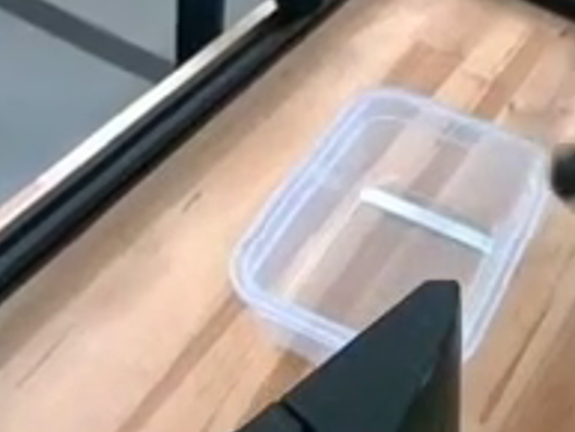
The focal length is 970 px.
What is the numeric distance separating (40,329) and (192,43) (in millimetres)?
277

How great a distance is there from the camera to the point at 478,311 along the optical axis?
0.516 meters

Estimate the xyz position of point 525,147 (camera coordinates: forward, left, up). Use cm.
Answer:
(61.8, -15.5, 4.5)

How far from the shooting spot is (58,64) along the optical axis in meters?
2.038

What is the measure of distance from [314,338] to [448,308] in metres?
0.401

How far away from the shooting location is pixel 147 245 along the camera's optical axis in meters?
0.537

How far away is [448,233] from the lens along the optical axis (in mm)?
559

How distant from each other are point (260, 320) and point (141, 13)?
177.6 cm

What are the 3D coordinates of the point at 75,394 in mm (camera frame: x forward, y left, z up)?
(472, 91, -80)

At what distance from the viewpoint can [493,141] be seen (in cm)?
62.1

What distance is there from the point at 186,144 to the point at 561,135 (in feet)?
0.792

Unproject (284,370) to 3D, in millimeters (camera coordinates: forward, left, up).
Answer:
(485, -1, -75)

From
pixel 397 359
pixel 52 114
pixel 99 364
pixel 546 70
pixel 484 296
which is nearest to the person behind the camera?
pixel 397 359

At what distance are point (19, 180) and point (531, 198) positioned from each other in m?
1.366

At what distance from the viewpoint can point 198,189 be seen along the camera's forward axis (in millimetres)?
567

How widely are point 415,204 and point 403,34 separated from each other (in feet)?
0.554

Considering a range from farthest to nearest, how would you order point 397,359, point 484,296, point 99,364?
1. point 484,296
2. point 99,364
3. point 397,359

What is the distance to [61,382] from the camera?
0.477 m

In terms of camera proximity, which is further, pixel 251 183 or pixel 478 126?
pixel 478 126

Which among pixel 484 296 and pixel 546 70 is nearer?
pixel 484 296

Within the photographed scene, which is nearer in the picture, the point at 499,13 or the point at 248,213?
the point at 248,213

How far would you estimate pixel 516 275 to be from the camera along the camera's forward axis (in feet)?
1.764

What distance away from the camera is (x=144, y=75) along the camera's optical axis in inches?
80.30
